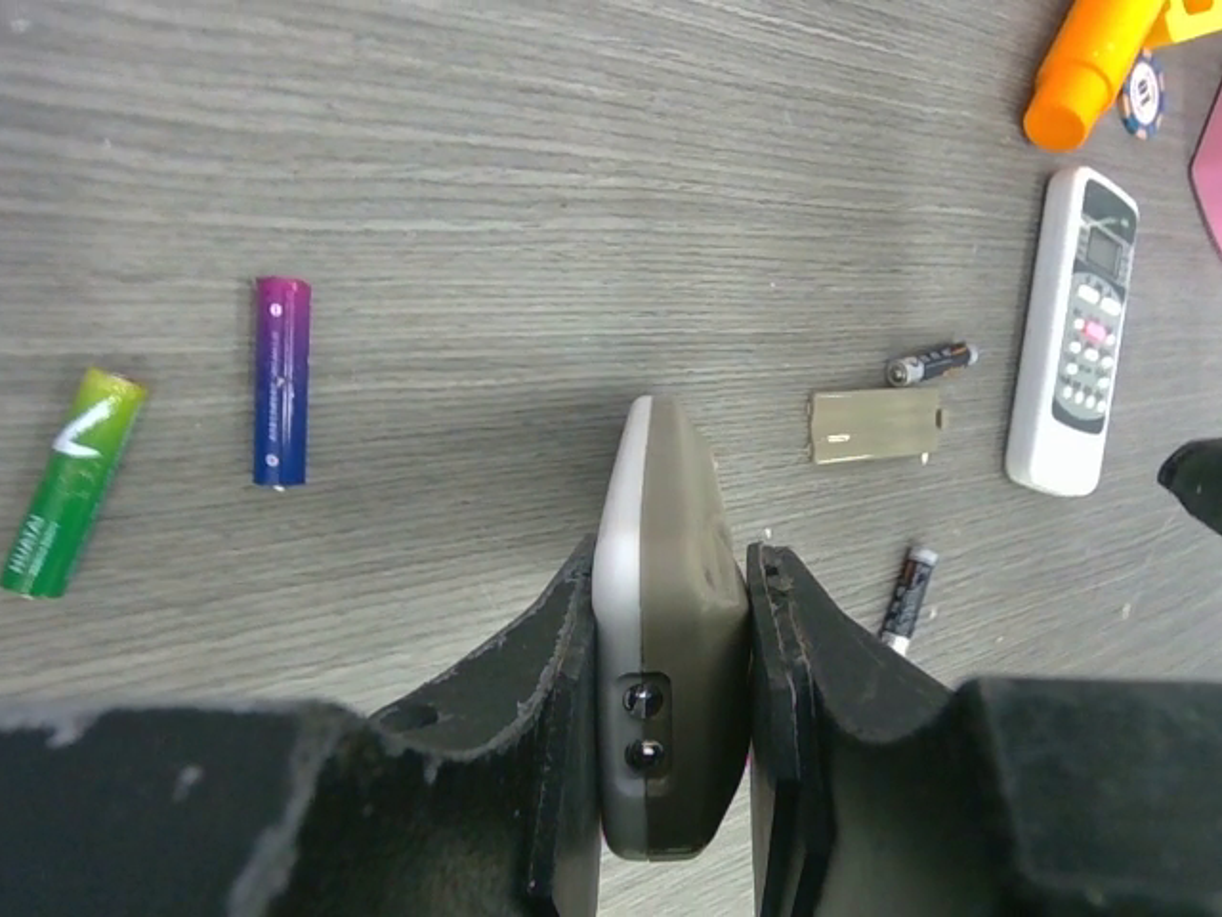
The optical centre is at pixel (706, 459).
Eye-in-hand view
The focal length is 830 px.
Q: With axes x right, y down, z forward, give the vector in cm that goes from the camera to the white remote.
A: 15.9, -10.2, 34.0
